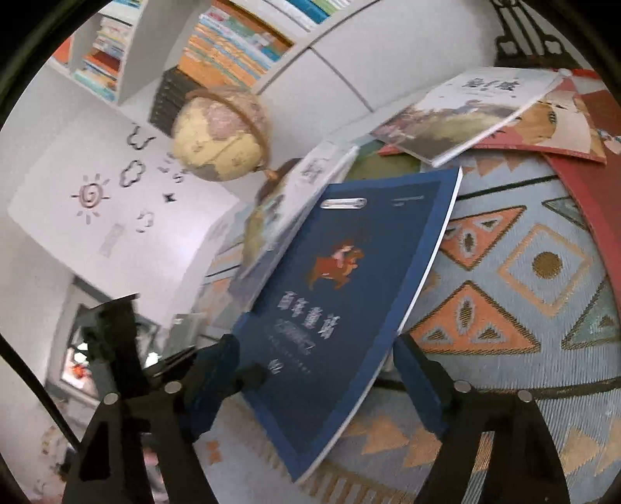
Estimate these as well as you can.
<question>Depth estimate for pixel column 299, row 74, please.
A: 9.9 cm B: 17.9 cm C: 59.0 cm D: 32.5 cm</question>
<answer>D</answer>
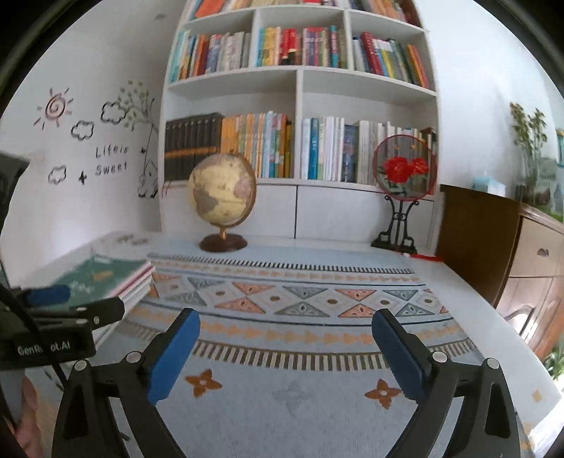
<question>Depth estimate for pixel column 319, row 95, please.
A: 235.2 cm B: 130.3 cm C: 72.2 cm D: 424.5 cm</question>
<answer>C</answer>
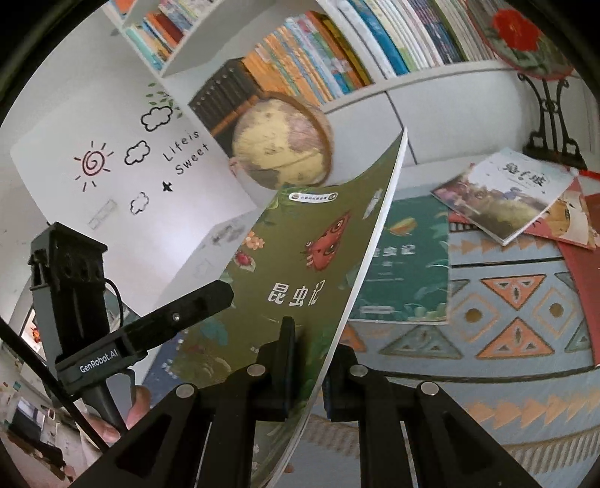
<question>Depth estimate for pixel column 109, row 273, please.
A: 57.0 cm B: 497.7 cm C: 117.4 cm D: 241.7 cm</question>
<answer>C</answer>
